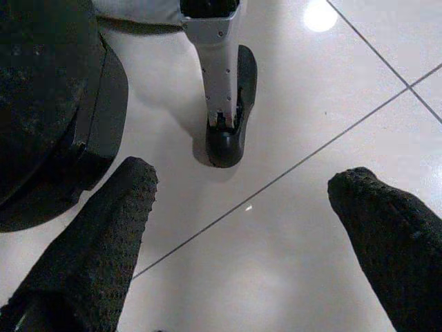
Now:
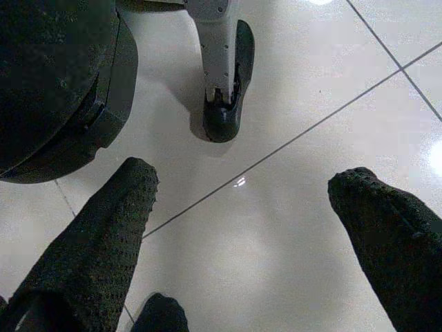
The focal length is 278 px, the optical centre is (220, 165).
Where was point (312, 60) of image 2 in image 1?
[316, 82]
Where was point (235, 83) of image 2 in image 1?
[238, 107]
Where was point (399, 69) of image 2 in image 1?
[407, 87]
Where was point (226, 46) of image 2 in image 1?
[228, 70]
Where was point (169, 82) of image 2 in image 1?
[171, 108]
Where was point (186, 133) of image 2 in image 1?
[189, 159]
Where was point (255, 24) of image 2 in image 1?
[256, 49]
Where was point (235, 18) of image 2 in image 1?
[236, 42]
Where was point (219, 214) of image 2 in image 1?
[225, 243]
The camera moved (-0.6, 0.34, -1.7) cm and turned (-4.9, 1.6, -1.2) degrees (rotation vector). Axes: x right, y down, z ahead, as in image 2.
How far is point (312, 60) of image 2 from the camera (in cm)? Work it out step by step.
Match in image 1: (316, 82)
Lens distortion: small
Corrected for the turn = (316, 82) rotated by (4.9, -1.6, 1.2) degrees = (312, 58)
Disparity in y = 58 - 60 = -2 px, too small to triangulate
Depth by eye ~ 48.8 cm
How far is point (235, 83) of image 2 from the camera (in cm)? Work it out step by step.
Match in image 1: (238, 107)
Lens distortion: small
Corrected for the turn = (238, 107) rotated by (4.9, -1.6, 1.2) degrees = (232, 82)
Disparity in x = 232 - 235 = -3 px, too small to triangulate
Depth by eye ~ 44.8 cm
